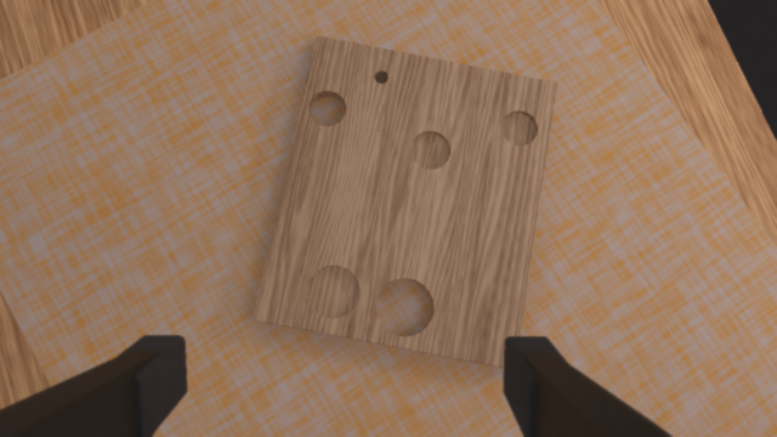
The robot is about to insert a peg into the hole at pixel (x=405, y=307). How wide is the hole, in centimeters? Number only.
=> 4
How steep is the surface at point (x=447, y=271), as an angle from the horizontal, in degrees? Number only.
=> 0
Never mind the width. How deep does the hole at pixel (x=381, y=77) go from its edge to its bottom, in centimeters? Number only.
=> 1
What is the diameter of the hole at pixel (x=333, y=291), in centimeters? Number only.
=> 3
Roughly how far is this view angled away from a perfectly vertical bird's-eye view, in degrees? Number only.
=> 10
